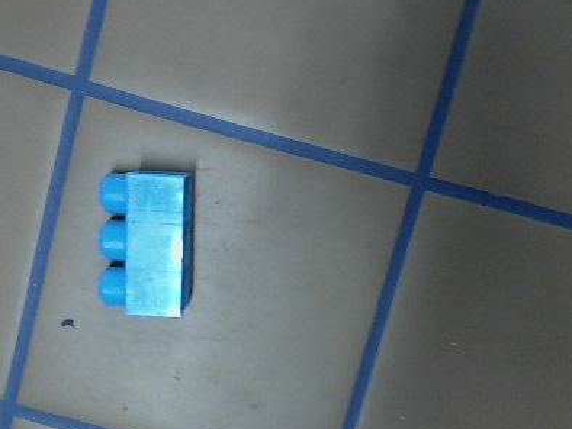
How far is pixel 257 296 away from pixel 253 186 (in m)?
0.078

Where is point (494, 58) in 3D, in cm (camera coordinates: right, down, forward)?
(14.0, -10.5, 45.6)

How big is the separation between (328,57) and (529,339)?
0.803 ft

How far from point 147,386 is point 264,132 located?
0.200 metres

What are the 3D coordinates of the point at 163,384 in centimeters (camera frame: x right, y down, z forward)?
(-8.8, 12.2, 48.1)

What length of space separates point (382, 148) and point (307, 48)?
0.278ft

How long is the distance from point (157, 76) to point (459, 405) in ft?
1.034

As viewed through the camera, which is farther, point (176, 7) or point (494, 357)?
point (494, 357)

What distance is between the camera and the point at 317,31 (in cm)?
45.1

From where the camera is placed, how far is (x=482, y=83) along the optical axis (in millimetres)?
458

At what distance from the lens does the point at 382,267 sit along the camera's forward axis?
472mm

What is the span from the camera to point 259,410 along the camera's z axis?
48.5 cm

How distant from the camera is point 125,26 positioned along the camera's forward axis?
449 mm

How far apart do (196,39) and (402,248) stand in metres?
0.201

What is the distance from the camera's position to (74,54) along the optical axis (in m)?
0.451

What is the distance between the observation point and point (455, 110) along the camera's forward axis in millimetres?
460

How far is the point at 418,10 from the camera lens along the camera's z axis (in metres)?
0.451

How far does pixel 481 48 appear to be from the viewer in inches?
17.90

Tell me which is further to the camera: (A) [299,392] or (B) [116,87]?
(A) [299,392]

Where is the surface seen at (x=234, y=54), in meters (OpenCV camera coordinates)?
(-0.035, -0.108, 0.452)
